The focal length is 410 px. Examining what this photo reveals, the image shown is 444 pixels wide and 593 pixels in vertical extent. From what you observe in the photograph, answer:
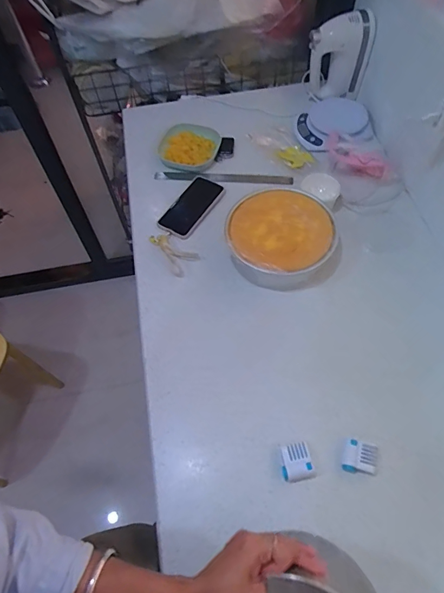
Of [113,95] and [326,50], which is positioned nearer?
[326,50]

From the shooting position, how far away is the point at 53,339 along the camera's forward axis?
1710 millimetres

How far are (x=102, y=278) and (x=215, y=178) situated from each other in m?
1.139

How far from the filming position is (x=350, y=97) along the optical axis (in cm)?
100.4

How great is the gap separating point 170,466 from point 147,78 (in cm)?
99.1

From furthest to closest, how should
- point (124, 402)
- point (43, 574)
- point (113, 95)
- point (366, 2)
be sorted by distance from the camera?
point (124, 402) → point (113, 95) → point (366, 2) → point (43, 574)

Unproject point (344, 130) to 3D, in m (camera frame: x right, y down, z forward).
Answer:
(0.284, -0.385, 0.942)

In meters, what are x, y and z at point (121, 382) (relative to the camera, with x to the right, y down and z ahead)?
(-0.409, 0.350, 1.643)

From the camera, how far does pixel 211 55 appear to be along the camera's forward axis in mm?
1123

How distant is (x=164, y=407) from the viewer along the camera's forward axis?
2.297ft

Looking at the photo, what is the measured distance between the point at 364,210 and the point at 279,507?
1.979 ft

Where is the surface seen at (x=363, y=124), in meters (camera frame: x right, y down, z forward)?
(0.330, -0.402, 0.949)

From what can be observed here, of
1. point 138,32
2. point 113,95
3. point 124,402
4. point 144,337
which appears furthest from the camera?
point 124,402

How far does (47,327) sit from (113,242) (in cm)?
46.9

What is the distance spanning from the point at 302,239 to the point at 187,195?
302 millimetres

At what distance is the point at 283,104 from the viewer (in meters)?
1.029

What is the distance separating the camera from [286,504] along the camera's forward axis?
2.010ft

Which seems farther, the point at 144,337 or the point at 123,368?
the point at 123,368

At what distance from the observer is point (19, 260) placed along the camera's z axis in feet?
7.051

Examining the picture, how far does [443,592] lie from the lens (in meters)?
0.535

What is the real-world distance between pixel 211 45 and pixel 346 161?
50.6 cm

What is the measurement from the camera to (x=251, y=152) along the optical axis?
0.965 m

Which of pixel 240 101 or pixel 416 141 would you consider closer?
pixel 416 141
